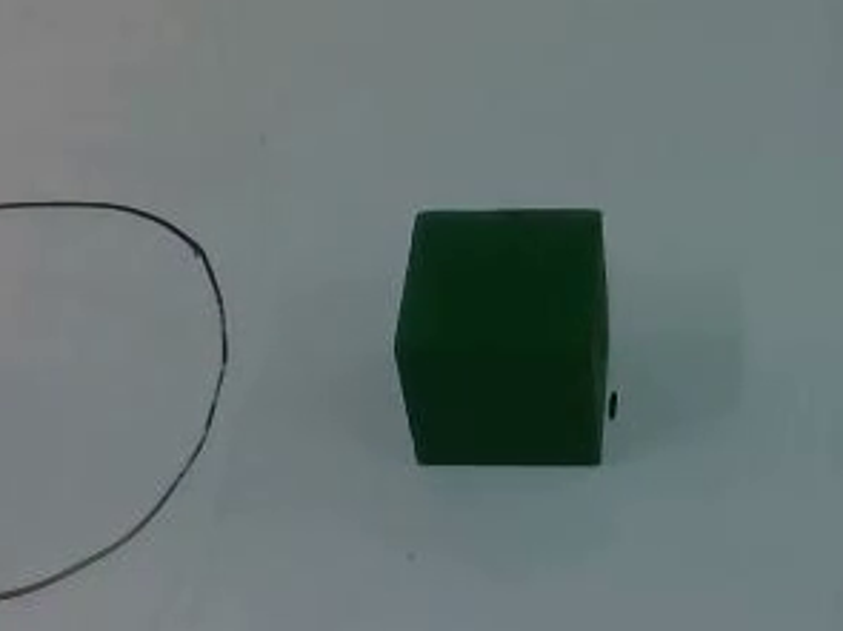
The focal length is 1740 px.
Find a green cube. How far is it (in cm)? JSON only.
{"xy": [501, 318], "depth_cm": 42.6}
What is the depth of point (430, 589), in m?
0.437
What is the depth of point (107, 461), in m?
0.470
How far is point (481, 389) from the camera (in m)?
0.433
